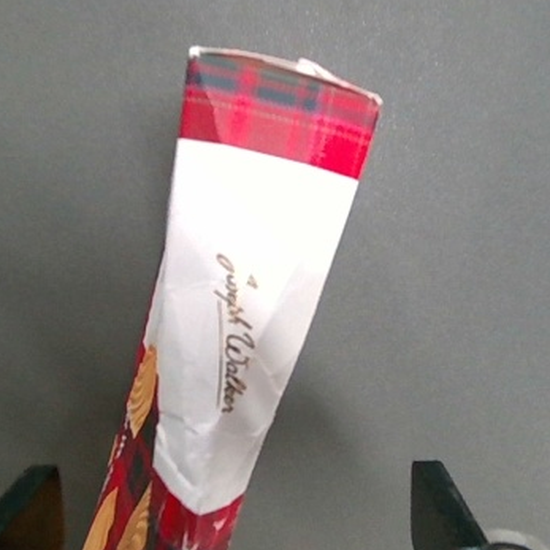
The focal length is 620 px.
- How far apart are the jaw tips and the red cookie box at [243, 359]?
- 4.3 cm
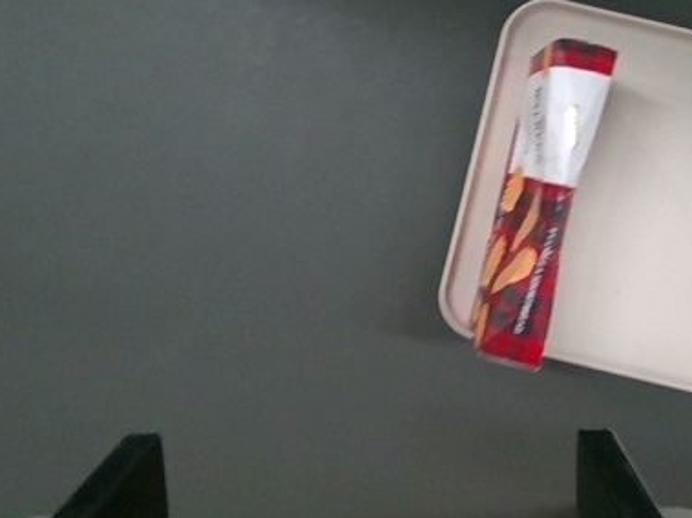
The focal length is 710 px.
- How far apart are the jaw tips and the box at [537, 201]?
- 31.2 cm
